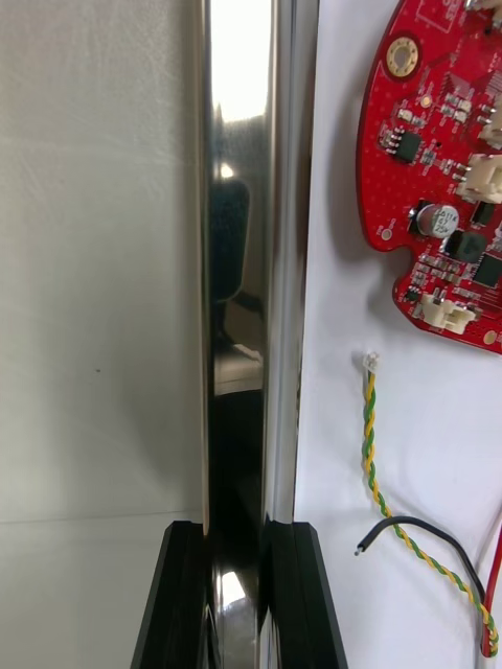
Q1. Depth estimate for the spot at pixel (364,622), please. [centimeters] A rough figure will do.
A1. 14 cm

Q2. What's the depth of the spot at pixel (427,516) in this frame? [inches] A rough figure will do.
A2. 5 in

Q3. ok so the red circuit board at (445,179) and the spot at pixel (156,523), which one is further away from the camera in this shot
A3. The spot at pixel (156,523)

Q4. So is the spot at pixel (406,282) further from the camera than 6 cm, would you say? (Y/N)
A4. Y

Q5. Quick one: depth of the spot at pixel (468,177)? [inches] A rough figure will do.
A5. 3 in

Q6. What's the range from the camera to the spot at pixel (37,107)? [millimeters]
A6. 87 mm

